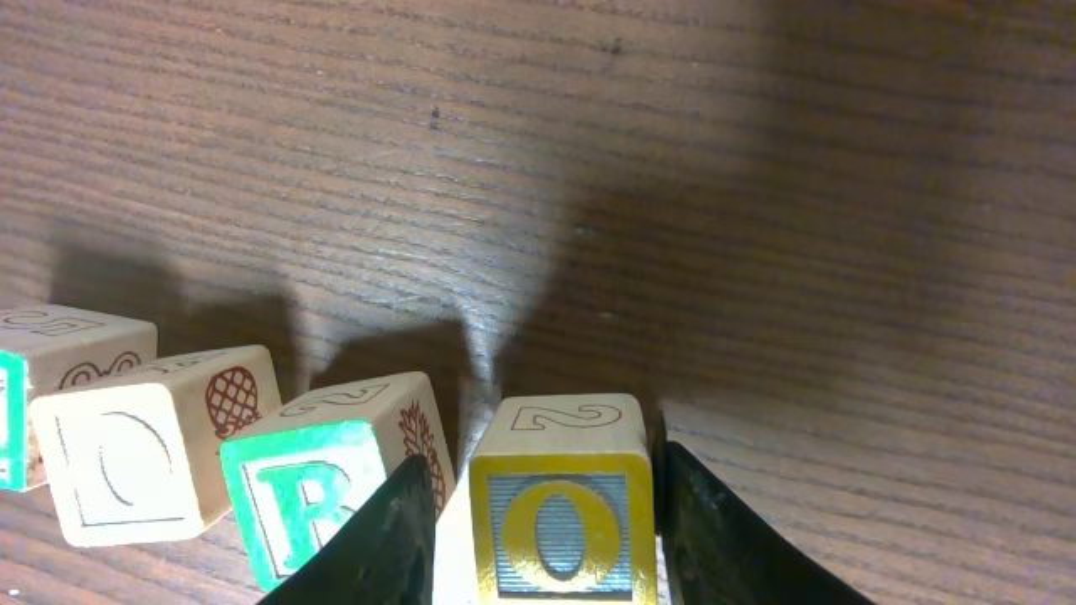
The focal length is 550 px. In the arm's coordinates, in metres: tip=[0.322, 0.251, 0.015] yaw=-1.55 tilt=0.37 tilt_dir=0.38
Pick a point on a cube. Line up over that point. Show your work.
Cube: pixel (562, 479)
Where the gripper would land: (531, 500)
Error right in the picture ≈ 0.006 m
Error up in the picture ≈ 0.007 m
Picture right, in the arm's axes = (cos(yaw), sin(yaw)) = (cos(-1.55), sin(-1.55)) = (0.021, -1.000)
Picture up, in the arm's axes = (-sin(yaw), cos(yaw)) = (1.000, 0.021)
Move = error right * picture right + error up * picture up = 0.006 * (0.021, -1.000) + 0.007 * (1.000, 0.021) = (0.007, -0.006) m
Target = tip + move = (0.322, 0.251) + (0.007, -0.006) = (0.329, 0.245) m
Length of the move = sqrt(0.007^2 + (-0.006)^2) = 0.009 m
Lined up before the move (within 0.02 m)? 0.009 < 0.02, so yes
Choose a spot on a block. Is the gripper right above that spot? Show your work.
Block: pixel (69, 345)
Where the gripper would land: (531, 500)
Error right in the picture ≈ -0.093 m
Error up in the picture ≈ 0.025 m
Picture right, in the arm's axes = (cos(yaw), sin(yaw)) = (cos(-1.55), sin(-1.55)) = (0.021, -1.000)
Picture up, in the arm's axes = (-sin(yaw), cos(yaw)) = (1.000, 0.021)
Move = error right * picture right + error up * picture up = -0.093 * (0.021, -1.000) + 0.025 * (1.000, 0.021) = (0.023, 0.094) m
Target = tip + move = (0.322, 0.251) + (0.023, 0.094) = (0.345, 0.345) m
Length of the move = sqrt(0.023^2 + 0.094^2) = 0.097 m
Lined up (within 0.02 m)? 0.097 >= 0.02, so no
